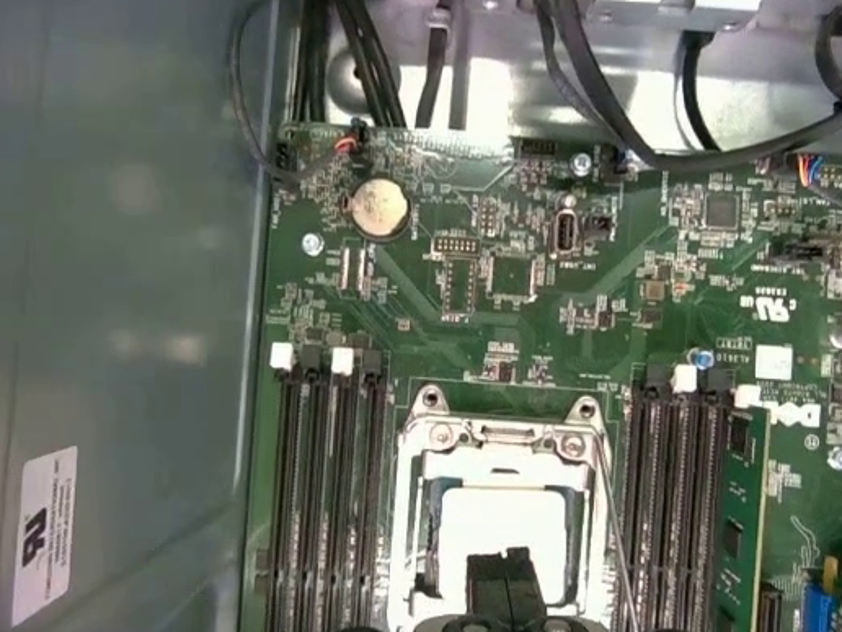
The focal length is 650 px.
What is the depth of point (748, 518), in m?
0.20
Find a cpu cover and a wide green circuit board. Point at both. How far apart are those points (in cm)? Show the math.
Cpu cover: at (509, 446), depth: about 22.5 cm
Wide green circuit board: at (485, 324), depth: about 23.2 cm
Difference in the image plane: about 4.3 cm
Depth difference = 23.2 - 22.5 = 0.7 cm
Distance = sqrt(difference in the image plane^2 + depth difference^2) = sqrt(4.3^2 + 0.7^2) = 4.4 cm
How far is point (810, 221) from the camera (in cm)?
23.3
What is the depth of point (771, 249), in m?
0.23
